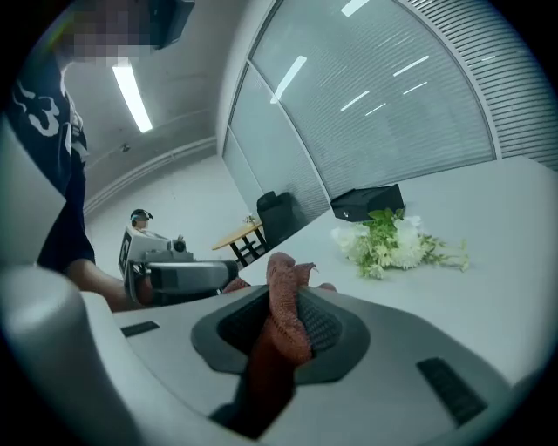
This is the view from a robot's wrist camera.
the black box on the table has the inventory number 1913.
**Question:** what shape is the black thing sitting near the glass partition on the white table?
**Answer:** it's a rectangular box shape.

**Question:** Checking: how far is the point at <231, 170> from my camera right now? Report lengths in meters. Format: JSON
**Answer:** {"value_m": 2.59}

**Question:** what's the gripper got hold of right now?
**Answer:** it's holding a reddish-brown cloth.

**Question:** Estimate depth: the black rectangular box at <367, 201>. Report lengths in meters. Format: JSON
**Answer:** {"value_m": 0.33}

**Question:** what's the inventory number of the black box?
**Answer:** 1913

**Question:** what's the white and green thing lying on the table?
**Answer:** it's a bunch of white flowers with green leaves.

**Question:** Would you say the rust-red knitted cloth at <282, 318> lies more than 0.2 m from where the camera is? Format: JSON
**Answer:** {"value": false}

**Question:** So how far is the point at <274, 293> from the rust-red knitted cloth at <282, 318>? Report lengths in meters. Format: JSON
**Answer:** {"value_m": 0.02}

